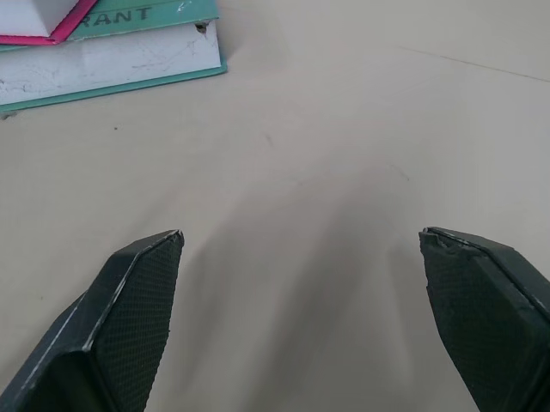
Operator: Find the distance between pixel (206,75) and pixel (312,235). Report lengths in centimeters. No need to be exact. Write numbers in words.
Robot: eleven centimetres
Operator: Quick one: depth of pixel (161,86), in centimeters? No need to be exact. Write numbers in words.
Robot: nineteen centimetres
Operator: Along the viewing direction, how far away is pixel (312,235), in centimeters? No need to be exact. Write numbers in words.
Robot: thirteen centimetres
